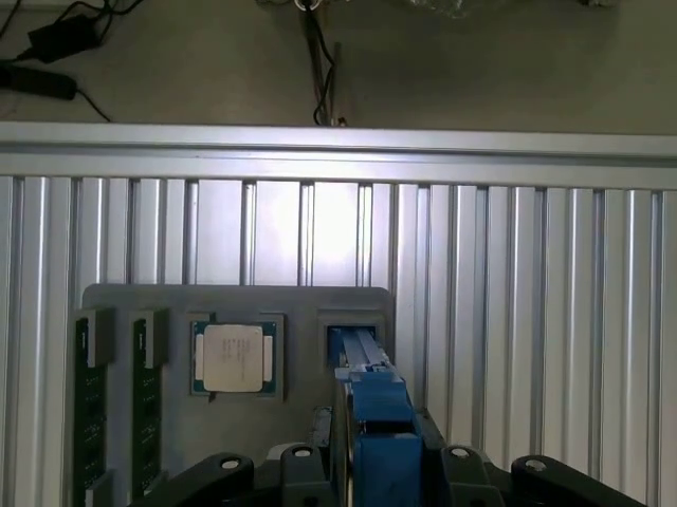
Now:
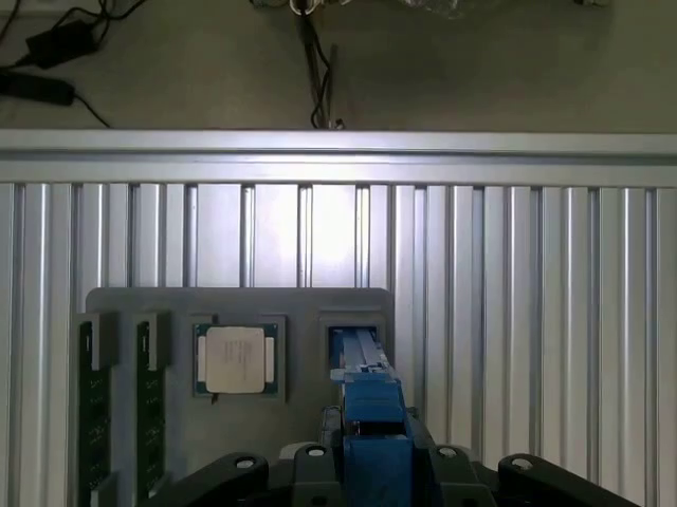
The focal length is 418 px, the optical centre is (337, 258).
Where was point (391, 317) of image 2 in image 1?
[392, 316]
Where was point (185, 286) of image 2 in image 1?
[184, 284]
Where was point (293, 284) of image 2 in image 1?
[294, 283]
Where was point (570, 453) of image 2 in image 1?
[571, 453]
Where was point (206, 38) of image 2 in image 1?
[209, 34]
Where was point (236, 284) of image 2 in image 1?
[236, 282]
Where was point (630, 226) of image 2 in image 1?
[635, 228]
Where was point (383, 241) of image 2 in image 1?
[385, 240]
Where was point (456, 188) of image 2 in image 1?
[460, 188]
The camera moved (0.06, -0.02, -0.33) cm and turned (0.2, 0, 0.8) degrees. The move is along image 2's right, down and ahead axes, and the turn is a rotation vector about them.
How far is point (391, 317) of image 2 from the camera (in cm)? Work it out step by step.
Match in image 1: (392, 316)
Lens distortion: small
Without the rotation = (392, 316) rotated by (-0.2, 0, -0.8) degrees = (393, 317)
Disparity in x = 393 − 391 = 2 px, too small to triangulate
Depth ≈ 28.1 cm
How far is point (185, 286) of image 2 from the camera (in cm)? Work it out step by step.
Match in image 1: (184, 284)
Lens distortion: small
Without the rotation = (184, 284) rotated by (-0.2, 0, -0.8) degrees = (184, 288)
Disparity in y = 288 − 286 = 2 px, too small to triangulate
Depth ≈ 27.8 cm
